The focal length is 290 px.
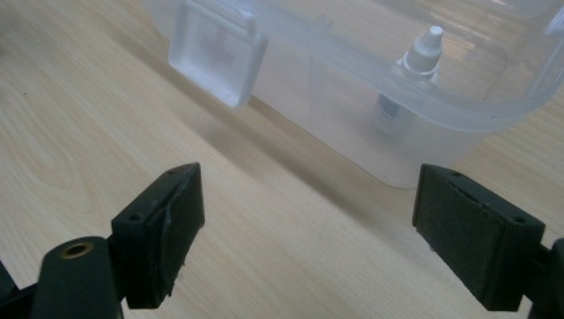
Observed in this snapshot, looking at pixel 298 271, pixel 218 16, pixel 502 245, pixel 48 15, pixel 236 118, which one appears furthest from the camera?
pixel 48 15

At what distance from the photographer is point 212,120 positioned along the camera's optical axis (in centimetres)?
23.8

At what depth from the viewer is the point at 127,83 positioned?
26.2 centimetres

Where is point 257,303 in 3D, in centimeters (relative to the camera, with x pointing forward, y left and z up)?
(17.8, 1.5, -8.9)

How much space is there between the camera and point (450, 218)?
0.081m

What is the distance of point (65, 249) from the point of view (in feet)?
0.208

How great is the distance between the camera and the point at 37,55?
28.5cm

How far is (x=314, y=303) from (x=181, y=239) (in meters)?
0.126

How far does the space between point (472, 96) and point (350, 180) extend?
12.5 centimetres

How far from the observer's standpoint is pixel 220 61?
0.179m

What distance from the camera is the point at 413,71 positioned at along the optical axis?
167mm

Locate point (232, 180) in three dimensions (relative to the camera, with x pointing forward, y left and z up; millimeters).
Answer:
(214, 36, -15)

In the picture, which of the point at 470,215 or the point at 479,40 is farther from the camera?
the point at 479,40

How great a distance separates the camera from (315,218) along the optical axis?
19.8cm

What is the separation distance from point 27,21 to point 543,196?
49.3cm

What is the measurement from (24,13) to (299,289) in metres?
0.398

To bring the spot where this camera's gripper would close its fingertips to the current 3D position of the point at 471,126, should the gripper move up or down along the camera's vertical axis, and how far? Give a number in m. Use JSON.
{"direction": "up", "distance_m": 0.020}

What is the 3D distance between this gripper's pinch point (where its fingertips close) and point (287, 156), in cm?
10.8

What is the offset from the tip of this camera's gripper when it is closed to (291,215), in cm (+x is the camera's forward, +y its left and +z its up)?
(8.7, 0.2, -3.3)

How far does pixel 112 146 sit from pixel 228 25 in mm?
144

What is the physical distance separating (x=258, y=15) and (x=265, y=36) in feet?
0.040

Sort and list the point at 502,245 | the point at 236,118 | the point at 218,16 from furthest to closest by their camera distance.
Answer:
the point at 236,118 → the point at 218,16 → the point at 502,245

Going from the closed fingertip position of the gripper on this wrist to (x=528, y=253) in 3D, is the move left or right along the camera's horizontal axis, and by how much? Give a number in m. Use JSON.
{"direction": "right", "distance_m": 0.047}

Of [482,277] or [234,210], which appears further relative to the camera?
[234,210]

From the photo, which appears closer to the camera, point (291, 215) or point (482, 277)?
point (482, 277)

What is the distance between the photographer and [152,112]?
0.246 meters

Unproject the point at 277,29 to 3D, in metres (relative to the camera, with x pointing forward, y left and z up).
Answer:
(0.148, 0.002, 0.066)
